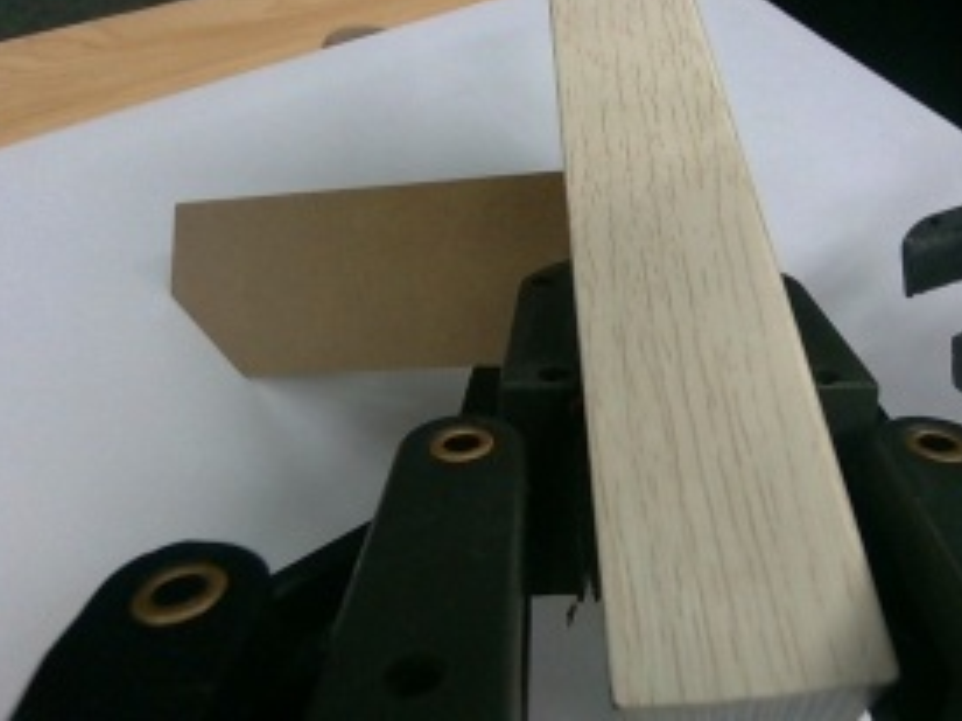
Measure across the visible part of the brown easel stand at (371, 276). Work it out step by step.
Actual size ≈ 5.8 cm
Endpoints: (364, 190), (379, 368)
Size in pixels = √((379 - 364)² + (368 - 190)²) = 179 px
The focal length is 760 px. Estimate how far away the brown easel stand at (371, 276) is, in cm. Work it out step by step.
Depth = focal length × actual size / size in pixels = 760 × 5.8 / 179 = 24.6 cm
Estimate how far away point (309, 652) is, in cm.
6.5
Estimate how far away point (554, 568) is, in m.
0.084
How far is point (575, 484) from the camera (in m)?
0.084
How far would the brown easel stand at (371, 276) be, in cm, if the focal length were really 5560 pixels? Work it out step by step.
Depth = focal length × actual size / size in pixels = 5560 × 5.8 / 179 = 180.2 cm
